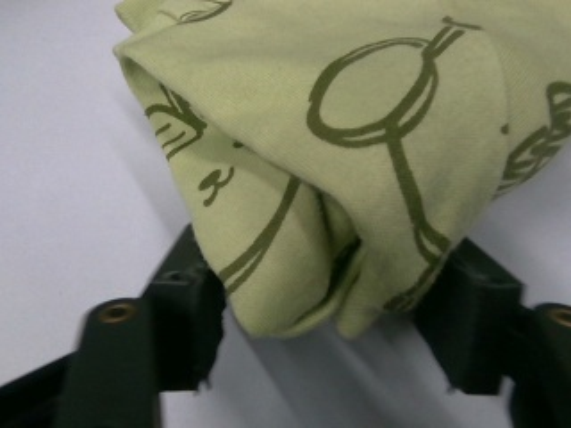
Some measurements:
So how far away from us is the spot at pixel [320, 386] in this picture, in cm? approximately 9.8 cm
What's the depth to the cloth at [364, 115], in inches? approximately 2.6 in
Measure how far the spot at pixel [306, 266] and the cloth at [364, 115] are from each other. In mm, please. approximately 27 mm
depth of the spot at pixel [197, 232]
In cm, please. approximately 6.7 cm
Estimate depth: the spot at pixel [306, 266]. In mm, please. approximately 66 mm
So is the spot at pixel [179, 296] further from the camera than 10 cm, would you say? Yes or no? no
